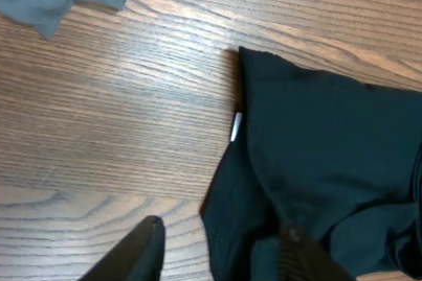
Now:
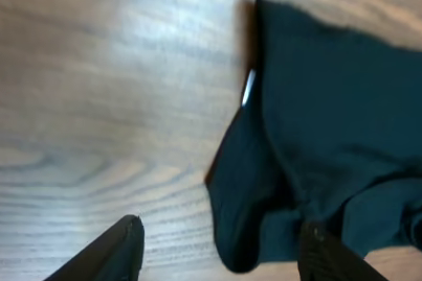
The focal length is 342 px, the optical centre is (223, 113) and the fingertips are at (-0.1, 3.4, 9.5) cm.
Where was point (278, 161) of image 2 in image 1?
[265, 192]
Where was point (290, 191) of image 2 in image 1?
[277, 220]
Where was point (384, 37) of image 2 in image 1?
[357, 77]
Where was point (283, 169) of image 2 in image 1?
[270, 200]
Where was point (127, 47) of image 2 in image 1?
[127, 95]
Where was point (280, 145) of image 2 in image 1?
[265, 178]
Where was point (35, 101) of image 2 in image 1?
[47, 144]
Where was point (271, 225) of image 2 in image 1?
[261, 252]
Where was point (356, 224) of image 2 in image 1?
[343, 249]
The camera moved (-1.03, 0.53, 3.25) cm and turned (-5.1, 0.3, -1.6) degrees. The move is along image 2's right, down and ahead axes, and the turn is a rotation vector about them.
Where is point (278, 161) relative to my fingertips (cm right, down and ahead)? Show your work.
Match in image 1: (265, 192)
Lens distortion: small, but the shift is too small to rely on once the turn is undone
Depth: about 27.6 cm
Right of the camera = (x - centre x) * depth / focal length = (278 - 223) * 27.6 / 342 = 4.4 cm
Down from the camera = (y - centre y) * depth / focal length = (161 - 113) * 27.6 / 342 = 3.9 cm
Offset = (right, down, depth) - fingertips = (4.4, 3.9, 27.6) - (-0.1, 3.4, 9.5) = (4.5, 0.5, 18.1) cm
Between the fingers? no
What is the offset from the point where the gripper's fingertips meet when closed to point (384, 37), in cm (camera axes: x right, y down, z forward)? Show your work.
Match in image 1: (357, 77)
Lens distortion: small
Without the rotation = (357, 77) rotated by (5.1, -0.3, 1.6) degrees = (358, 50)
Disparity in x = 358 - 384 = -26 px
Pixels from centre = 358 - 223 = 135 px
Depth = (focal length * move right - pixels from centre * move ahead) / disparity = (342 * (-1.03) - 135 * 3.25) / (-26) = (-352.26 - 438.75) / (-26) = -791.01 / (-26) = 30.4 cm
Right of the camera: about 14.5 cm
Down from the camera: about -6.9 cm
Offset = (right, down, depth) - fingertips = (14.5, -6.9, 30.4) - (-0.1, 3.4, 9.5) = (14.6, -10.3, 20.9) cm
Between the fingers? no
